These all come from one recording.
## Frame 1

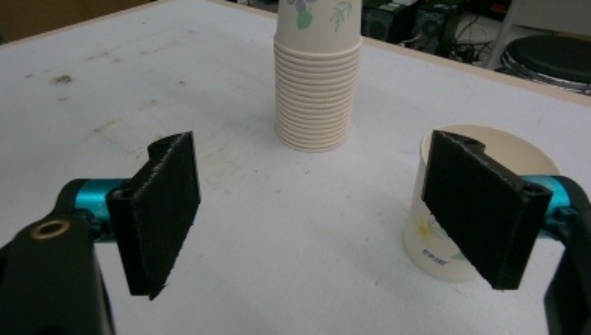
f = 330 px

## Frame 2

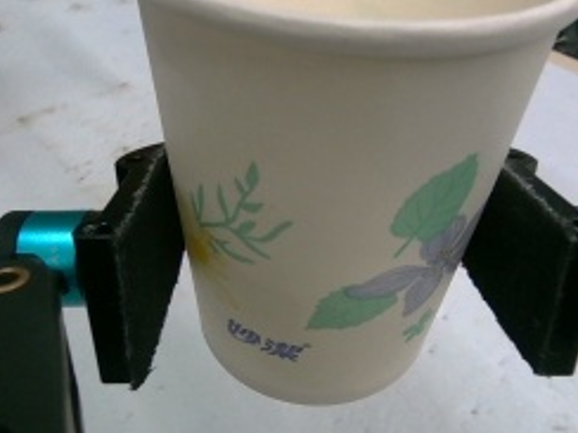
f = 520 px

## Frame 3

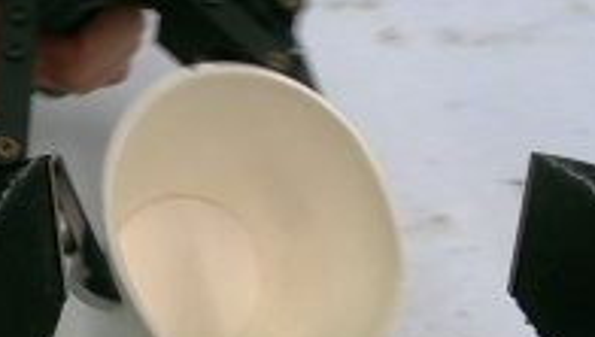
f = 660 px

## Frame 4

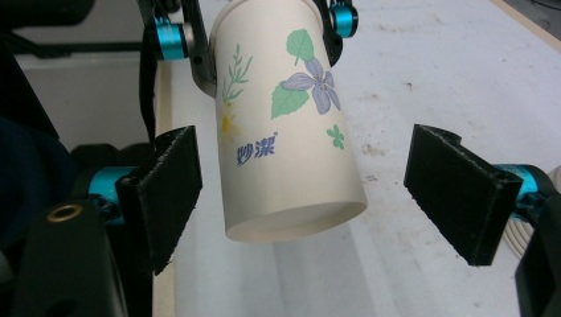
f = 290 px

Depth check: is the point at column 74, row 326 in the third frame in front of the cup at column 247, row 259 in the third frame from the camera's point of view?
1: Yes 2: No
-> 2
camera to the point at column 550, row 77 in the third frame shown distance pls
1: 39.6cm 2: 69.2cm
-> 1
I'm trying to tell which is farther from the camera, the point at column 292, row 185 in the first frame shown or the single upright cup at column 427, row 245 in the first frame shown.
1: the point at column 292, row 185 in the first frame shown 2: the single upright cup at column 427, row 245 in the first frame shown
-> 1
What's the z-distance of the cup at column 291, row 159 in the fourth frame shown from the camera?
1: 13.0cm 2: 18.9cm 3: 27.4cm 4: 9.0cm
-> 4
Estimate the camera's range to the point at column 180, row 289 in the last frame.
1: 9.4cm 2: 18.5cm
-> 2
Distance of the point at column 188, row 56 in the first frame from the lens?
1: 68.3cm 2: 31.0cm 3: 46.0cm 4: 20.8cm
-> 3
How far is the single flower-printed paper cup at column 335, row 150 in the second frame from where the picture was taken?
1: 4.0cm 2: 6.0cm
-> 2
